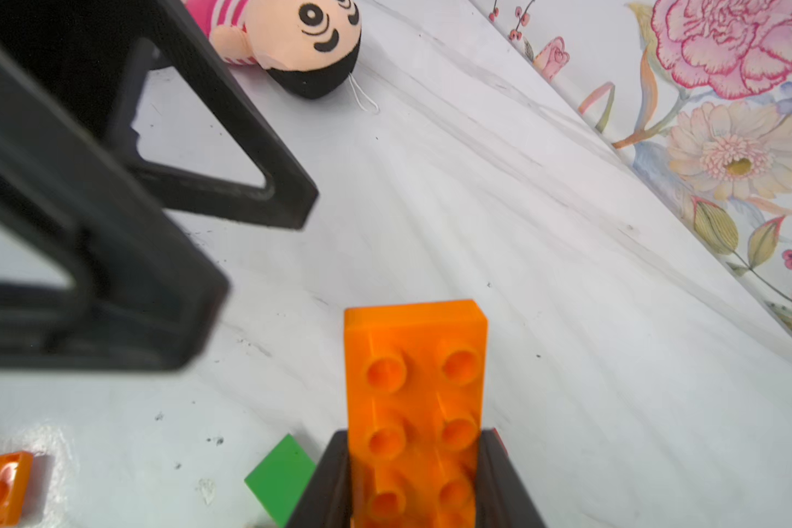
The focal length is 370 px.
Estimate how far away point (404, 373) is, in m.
0.076
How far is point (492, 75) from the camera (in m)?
0.506
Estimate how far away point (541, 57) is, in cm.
56.9
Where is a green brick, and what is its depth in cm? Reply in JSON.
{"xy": [280, 476], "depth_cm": 20.9}
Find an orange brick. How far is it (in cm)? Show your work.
Pixel: (415, 349)
Opposite edges: (348, 439), (478, 434)
Size in the image = √((478 − 348)² + (439 − 434)²) = 130 px
Real size ≈ 2.9 cm
Depth = focal length × real size / size in the image = 370 × 2.9 / 130 = 8.3 cm
